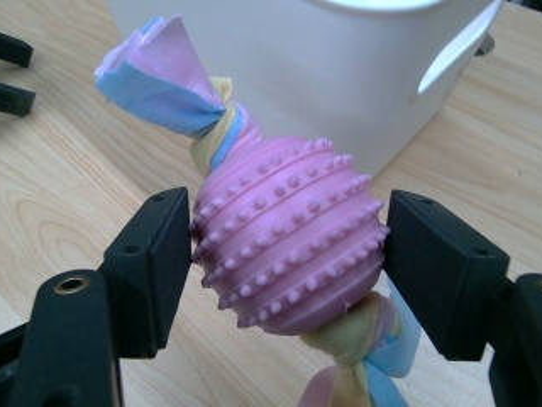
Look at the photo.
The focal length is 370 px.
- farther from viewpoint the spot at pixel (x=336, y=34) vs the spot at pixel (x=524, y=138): the spot at pixel (x=524, y=138)
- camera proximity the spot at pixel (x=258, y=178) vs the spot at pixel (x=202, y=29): the spot at pixel (x=258, y=178)
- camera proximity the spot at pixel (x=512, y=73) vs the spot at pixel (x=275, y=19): the spot at pixel (x=275, y=19)
